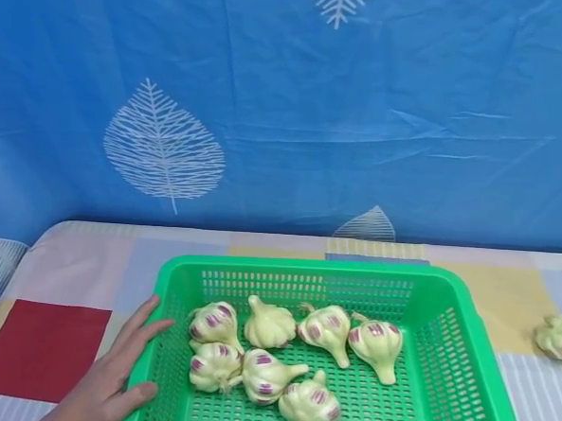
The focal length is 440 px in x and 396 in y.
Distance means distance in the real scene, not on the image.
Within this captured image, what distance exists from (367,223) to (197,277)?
295mm

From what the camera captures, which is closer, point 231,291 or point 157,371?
point 157,371

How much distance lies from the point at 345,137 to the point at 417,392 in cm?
34.0

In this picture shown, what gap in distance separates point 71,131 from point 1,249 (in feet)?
0.739

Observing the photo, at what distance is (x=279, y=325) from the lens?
20.85 inches

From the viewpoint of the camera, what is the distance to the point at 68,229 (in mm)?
677

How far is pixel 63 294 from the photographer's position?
23.25 inches

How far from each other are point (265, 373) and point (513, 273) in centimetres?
40.9

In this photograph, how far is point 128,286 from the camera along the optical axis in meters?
0.621

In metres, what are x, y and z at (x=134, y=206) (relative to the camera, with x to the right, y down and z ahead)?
(-0.230, -0.007, 0.678)

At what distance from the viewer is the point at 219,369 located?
0.484 meters

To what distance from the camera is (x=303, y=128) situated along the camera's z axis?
55.0 cm

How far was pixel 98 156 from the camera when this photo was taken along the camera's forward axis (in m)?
0.602

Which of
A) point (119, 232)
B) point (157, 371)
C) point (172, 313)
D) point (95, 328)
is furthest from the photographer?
point (119, 232)

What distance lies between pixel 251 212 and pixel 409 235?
0.247 m

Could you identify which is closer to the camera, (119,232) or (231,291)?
(231,291)

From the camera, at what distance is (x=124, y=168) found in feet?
2.009

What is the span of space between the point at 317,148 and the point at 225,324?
0.271 metres

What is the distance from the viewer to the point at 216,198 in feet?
2.188

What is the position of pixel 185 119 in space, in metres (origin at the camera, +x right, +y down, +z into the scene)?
(-0.116, -0.125, 0.536)

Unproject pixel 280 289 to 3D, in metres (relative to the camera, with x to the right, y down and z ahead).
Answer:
(-0.002, 0.111, 0.567)

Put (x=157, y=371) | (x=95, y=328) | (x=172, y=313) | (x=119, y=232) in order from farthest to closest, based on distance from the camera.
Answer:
(x=119, y=232), (x=95, y=328), (x=172, y=313), (x=157, y=371)
